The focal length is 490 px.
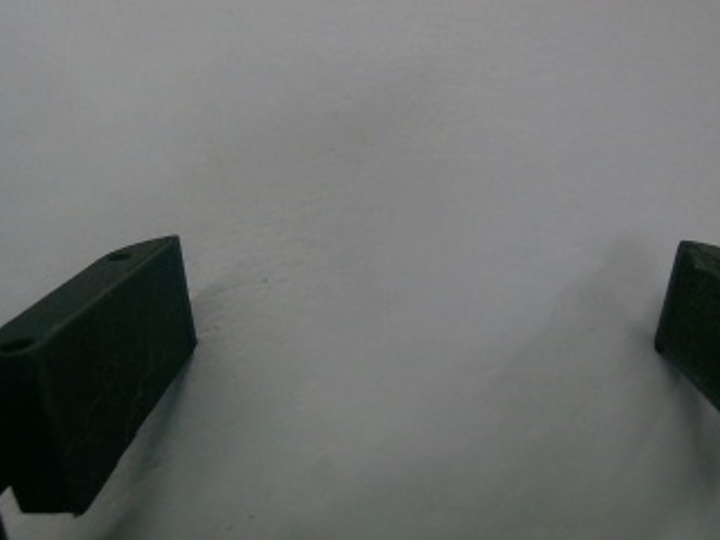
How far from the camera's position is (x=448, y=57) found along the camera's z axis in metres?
0.130

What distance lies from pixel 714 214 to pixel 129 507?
0.136 m

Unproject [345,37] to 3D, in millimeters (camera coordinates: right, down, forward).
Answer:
(-4, -64, 133)

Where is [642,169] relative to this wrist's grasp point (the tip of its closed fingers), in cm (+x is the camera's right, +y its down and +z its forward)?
(5.1, -2.6, 0.3)

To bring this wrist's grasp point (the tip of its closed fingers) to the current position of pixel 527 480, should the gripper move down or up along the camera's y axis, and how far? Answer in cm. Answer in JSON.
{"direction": "down", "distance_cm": 3.6}

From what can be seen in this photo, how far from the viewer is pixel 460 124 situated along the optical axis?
4.74 inches

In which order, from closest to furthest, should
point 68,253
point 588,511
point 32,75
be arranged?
point 588,511 < point 68,253 < point 32,75

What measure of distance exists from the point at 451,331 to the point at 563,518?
0.039 metres

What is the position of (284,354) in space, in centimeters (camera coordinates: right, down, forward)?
(-1.5, 1.7, 9.8)

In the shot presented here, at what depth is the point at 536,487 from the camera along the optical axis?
0.086 m

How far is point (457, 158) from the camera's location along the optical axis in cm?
11.6

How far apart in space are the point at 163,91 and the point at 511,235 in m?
0.094

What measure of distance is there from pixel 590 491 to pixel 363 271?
61 millimetres

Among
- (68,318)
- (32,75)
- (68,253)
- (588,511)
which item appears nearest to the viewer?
(68,318)

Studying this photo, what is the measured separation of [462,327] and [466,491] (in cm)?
3.1

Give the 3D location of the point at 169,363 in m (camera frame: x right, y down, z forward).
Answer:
(-0.032, 0.016, 0.084)

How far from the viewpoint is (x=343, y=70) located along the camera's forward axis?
5.06 inches

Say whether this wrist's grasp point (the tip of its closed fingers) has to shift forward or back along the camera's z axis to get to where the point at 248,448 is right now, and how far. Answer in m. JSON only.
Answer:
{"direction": "back", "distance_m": 0.019}

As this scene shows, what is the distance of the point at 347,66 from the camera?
0.424 feet

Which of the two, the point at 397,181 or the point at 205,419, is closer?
the point at 205,419

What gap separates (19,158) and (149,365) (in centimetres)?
7.6

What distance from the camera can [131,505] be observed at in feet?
0.289

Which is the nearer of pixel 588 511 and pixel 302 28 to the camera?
pixel 588 511

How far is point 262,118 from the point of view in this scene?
0.404 feet

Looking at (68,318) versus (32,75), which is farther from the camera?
(32,75)

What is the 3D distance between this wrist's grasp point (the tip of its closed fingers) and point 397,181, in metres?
0.025

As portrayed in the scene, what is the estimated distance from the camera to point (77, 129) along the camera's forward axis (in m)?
0.123
